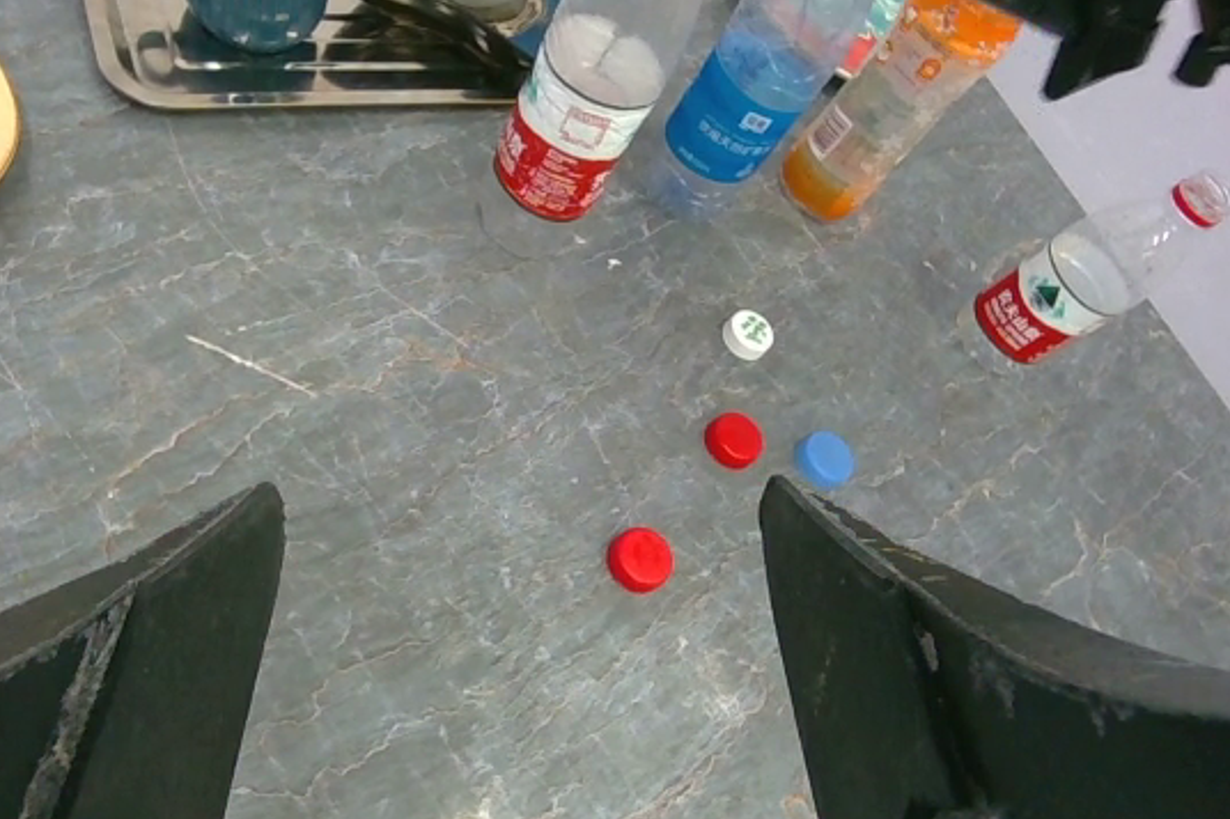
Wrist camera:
> On a slide of this picture viewed from its printed side, which way from the bottle @ 948,35 is the white cap @ 744,333, left or right?
Left
> Sweeping the bottle @ 948,35 closer to the white cap @ 744,333: fingers go on which side of the bottle @ 948,35, left or right, in the camera view?
Right
